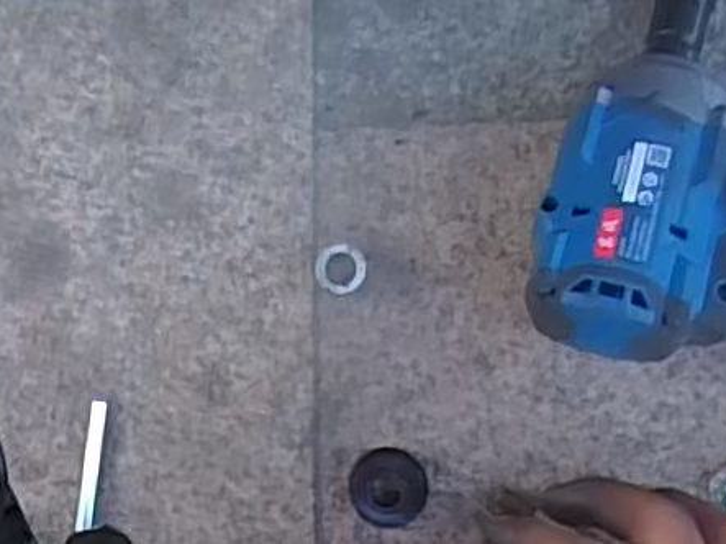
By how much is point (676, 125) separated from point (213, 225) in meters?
0.185

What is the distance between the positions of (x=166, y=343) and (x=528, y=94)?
17.9 centimetres

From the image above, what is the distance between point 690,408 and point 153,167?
0.237 m

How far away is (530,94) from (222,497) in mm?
205

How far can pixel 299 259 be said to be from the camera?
418 millimetres

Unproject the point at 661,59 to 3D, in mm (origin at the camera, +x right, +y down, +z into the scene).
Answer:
(108, -77, 374)

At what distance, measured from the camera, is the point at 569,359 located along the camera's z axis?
16.00 inches

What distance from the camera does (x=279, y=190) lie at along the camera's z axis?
1.381ft

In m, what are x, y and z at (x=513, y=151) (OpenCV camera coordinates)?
(0.061, -0.049, 0.416)

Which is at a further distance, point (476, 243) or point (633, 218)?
point (476, 243)

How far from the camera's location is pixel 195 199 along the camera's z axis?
1.386 feet

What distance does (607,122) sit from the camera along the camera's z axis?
0.356 meters

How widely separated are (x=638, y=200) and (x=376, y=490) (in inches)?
5.93

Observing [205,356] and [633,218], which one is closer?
[633,218]

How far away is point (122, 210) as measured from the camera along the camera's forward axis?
42.4cm

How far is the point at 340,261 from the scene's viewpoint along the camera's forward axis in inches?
15.97

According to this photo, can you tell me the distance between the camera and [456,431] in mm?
408

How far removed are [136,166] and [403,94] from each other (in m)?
0.115

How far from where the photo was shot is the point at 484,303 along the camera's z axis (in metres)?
0.412

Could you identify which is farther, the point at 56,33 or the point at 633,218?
the point at 56,33

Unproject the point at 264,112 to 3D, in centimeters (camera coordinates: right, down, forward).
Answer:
(-4.1, -6.6, 42.4)
